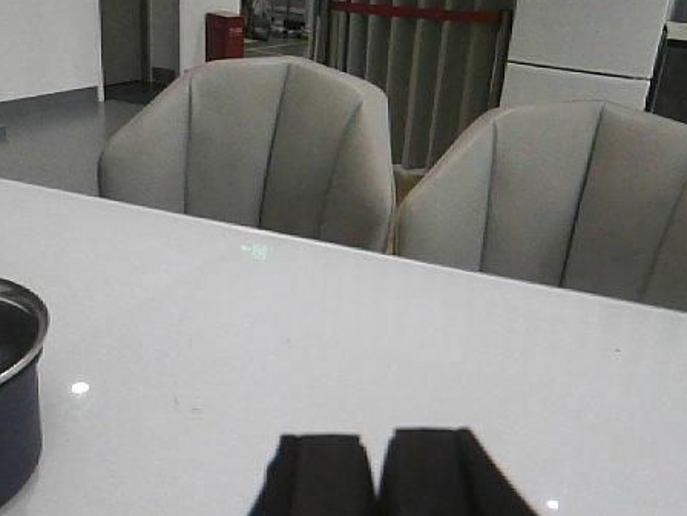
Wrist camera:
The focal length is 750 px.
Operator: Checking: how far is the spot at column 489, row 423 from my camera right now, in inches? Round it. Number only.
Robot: 23
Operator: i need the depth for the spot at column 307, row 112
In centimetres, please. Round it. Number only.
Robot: 118
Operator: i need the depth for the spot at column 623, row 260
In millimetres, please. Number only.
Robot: 1028
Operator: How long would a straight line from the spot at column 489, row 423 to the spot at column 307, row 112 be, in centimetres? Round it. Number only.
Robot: 72
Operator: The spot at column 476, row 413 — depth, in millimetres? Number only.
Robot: 584
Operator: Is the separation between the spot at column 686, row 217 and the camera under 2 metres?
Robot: Yep.
